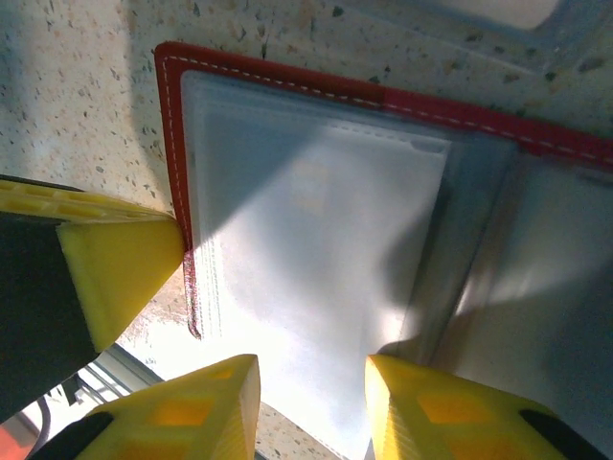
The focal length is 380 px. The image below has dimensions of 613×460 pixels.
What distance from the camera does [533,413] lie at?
6.1cm

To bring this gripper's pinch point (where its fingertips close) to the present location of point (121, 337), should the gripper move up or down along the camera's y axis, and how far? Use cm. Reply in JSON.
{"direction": "down", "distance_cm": 2.0}

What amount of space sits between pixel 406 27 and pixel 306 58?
0.021m

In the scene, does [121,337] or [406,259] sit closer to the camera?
[406,259]

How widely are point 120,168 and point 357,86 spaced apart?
0.314 ft

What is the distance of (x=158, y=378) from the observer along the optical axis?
0.195 meters

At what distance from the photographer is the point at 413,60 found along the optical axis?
0.219ft

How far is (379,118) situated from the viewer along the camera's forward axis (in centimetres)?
6.8

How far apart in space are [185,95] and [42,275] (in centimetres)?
5.2

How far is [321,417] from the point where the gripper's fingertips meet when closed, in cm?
3.1

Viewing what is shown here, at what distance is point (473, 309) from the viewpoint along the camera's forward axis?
0.074 metres

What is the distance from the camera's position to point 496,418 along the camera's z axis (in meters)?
0.061

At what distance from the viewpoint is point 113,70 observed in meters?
0.111

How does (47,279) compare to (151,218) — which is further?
(151,218)

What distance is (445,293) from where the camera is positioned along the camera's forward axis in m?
0.074

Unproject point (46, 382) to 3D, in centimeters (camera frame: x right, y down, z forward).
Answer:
(-6.3, 3.6, 8.9)

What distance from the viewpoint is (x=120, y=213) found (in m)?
0.106

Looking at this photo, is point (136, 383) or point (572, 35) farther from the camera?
point (136, 383)

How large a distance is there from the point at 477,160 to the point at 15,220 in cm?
9.1

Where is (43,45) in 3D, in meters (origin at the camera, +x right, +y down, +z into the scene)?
(-0.088, -0.063, 0.124)

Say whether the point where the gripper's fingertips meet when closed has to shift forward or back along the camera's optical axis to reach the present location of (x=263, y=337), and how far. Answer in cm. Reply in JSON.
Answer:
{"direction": "forward", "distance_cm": 1.8}

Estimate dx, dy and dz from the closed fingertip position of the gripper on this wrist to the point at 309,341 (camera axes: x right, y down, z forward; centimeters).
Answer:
(-0.1, -0.6, 0.7)

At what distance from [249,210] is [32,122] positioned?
122mm

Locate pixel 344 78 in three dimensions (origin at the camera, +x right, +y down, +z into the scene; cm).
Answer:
(0.7, -3.1, 7.4)

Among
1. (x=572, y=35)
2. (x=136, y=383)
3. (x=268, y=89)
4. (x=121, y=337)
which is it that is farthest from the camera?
(x=136, y=383)

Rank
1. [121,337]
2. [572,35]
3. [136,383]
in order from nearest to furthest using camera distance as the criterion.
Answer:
[572,35] < [121,337] < [136,383]

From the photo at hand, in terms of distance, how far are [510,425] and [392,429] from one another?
20mm
